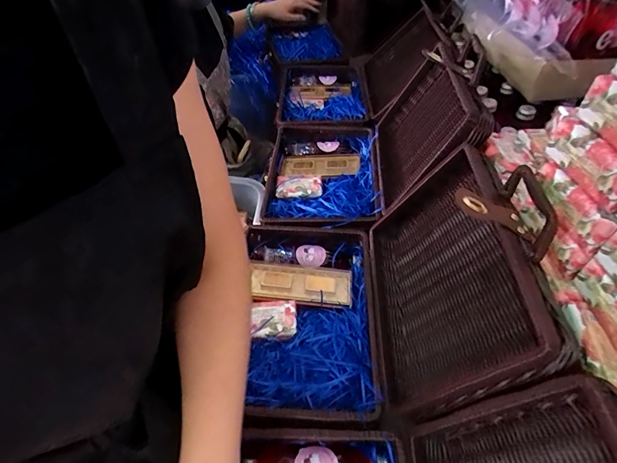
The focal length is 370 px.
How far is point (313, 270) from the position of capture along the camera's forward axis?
2.028 ft

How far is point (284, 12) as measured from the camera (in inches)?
43.01

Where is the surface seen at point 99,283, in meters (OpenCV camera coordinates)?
(-0.094, 0.023, 0.169)

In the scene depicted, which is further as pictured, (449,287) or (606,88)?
(449,287)

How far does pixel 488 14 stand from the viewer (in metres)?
0.74

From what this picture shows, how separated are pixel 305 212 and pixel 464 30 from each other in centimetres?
59.7

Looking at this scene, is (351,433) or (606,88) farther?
(351,433)

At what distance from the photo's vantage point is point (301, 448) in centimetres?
43.4

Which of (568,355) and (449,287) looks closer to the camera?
(568,355)

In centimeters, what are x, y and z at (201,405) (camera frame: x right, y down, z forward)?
(-9.1, 14.7, 31.6)

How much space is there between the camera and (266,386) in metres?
0.48

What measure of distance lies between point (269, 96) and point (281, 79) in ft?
0.63

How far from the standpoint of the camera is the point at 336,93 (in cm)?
96.7

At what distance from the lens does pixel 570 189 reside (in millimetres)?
356

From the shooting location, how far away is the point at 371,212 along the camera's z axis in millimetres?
661

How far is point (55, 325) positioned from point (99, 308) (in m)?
0.02

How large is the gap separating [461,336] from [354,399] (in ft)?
0.50

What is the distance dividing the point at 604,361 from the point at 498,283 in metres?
0.12

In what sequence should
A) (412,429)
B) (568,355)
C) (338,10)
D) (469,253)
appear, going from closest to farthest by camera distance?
(568,355) → (412,429) → (469,253) → (338,10)

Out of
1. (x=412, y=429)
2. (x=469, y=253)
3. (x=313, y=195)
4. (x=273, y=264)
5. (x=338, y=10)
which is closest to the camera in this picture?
(x=412, y=429)

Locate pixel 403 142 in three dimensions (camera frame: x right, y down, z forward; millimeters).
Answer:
(209, -196, 823)

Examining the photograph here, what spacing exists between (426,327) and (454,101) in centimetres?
39.2

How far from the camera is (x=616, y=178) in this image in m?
0.31
